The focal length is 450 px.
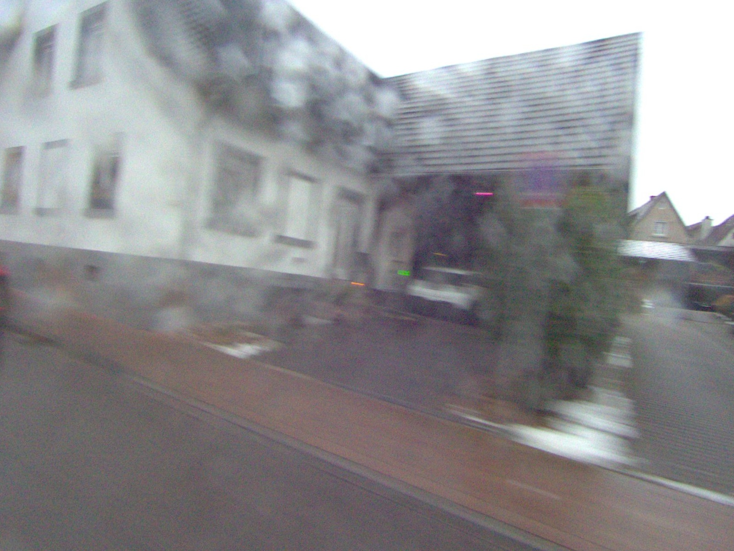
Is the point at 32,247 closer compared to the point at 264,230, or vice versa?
the point at 264,230

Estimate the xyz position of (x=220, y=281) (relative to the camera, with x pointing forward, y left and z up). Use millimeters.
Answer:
(9165, 2915, -128)

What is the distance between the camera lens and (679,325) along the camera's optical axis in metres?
19.7

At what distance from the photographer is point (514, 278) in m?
5.11

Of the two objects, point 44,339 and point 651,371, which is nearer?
point 44,339

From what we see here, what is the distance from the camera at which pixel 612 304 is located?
16.6 ft

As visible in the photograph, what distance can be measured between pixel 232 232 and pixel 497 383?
592 cm

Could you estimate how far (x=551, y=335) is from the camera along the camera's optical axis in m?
4.84

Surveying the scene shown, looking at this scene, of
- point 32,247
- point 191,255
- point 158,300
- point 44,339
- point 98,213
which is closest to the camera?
point 44,339

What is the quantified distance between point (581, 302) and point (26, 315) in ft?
29.4

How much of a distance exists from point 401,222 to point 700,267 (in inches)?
1535

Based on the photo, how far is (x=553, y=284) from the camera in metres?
4.76

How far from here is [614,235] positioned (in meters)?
5.05

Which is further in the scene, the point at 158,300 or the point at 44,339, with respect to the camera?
the point at 158,300

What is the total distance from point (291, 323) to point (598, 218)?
7.17m

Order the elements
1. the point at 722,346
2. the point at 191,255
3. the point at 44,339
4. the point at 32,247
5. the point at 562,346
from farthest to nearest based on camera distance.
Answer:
the point at 722,346 → the point at 32,247 → the point at 191,255 → the point at 44,339 → the point at 562,346

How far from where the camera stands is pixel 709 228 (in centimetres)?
4942

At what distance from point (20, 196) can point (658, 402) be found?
55.7 feet

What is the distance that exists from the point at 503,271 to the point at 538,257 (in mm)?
558

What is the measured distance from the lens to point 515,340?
511 centimetres

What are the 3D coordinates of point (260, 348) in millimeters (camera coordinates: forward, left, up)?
(8014, 1862, -1236)

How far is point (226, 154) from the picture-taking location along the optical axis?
368 inches

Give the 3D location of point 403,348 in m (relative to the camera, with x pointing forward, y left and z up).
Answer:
(8.55, -0.71, -1.34)
